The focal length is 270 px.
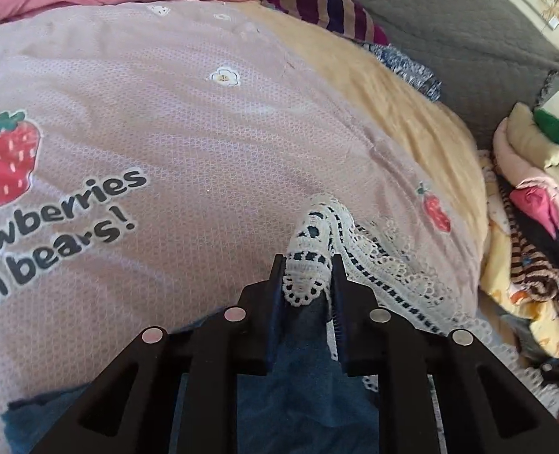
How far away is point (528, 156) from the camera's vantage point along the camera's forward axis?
1.728ft

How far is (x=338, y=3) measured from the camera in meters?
0.622

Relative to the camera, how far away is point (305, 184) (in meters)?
0.243

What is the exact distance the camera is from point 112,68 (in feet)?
0.693

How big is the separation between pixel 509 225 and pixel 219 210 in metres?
0.701

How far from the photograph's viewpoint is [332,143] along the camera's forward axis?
289 mm

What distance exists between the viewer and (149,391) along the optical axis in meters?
0.050

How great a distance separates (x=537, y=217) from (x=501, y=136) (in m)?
0.431

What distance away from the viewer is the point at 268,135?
25.4cm

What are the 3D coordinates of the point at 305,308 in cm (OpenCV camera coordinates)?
(1.0, 3.2, 10.3)

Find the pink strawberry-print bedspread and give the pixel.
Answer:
[202, 129]

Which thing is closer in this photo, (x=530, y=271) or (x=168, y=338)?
(x=168, y=338)

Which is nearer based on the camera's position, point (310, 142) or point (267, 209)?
point (267, 209)

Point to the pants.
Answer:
(308, 398)

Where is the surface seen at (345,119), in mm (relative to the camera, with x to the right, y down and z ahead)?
(85, -141, 331)

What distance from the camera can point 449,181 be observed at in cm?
40.2

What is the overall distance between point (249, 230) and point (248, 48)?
0.981ft

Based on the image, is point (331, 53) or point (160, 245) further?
point (331, 53)

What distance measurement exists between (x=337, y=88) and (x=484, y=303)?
0.619m
